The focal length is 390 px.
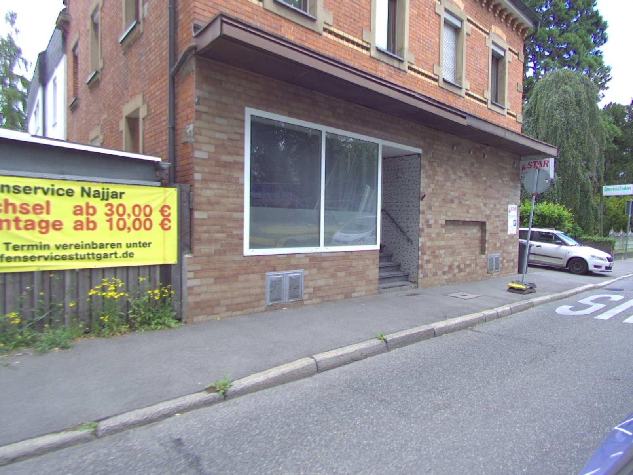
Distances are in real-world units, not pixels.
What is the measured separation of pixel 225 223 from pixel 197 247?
1.77ft

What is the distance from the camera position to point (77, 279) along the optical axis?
4663mm

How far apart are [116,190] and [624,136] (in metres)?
43.3

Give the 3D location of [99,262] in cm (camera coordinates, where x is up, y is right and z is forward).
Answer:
(-30, -268, 482)

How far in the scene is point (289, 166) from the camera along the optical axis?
11.9m

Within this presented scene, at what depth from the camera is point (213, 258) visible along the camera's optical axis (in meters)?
5.65

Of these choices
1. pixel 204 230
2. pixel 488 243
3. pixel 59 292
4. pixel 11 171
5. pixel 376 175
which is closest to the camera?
pixel 11 171

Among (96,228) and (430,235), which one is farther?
(430,235)

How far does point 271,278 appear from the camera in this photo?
6361 mm

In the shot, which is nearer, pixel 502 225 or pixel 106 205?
pixel 106 205

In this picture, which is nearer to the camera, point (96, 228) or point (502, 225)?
point (96, 228)

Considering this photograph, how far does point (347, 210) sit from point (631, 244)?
852 inches

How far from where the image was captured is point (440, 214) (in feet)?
31.3

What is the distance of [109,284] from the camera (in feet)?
15.9

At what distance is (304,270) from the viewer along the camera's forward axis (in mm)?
6803

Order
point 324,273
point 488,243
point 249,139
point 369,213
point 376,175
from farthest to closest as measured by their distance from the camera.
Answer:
point 488,243 > point 376,175 > point 369,213 > point 324,273 > point 249,139

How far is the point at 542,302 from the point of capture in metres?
8.63

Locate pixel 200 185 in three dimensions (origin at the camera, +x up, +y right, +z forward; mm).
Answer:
(698, -1625, 5480)

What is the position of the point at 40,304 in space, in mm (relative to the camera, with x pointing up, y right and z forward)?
(-732, -3116, 4412)

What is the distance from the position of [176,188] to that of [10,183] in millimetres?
1827

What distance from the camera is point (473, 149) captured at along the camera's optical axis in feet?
34.2

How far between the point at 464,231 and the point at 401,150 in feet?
10.00

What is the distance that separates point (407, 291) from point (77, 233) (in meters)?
6.23
